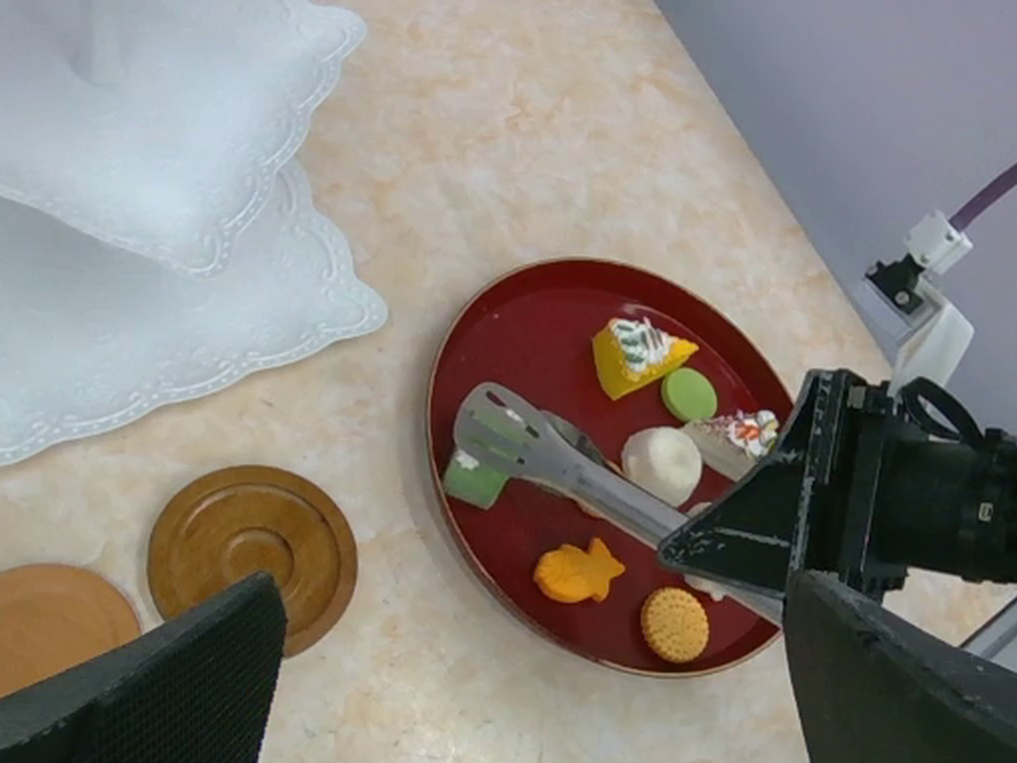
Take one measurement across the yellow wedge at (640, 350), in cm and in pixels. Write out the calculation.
Physical size ≈ 4.7 cm
Edge pixels: (625, 319), (655, 380)
Size in the image = √((655 − 625)² + (380 − 319)²) = 68 px
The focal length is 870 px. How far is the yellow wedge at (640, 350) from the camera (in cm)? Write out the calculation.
Distance from the camera = focal length × physical size / size in the image = 870 × 4.7 / 68 = 60.1 cm
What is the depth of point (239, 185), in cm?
39.1
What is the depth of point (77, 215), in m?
0.352
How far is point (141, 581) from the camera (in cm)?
44.6
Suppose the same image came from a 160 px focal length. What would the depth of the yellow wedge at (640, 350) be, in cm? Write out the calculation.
Distance from the camera = focal length × physical size / size in the image = 160 × 4.7 / 68 = 11.1 cm
